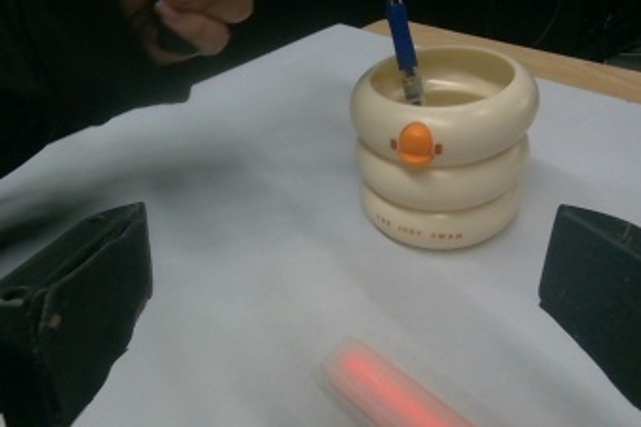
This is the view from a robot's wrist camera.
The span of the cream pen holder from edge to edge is 9.7 centimetres.
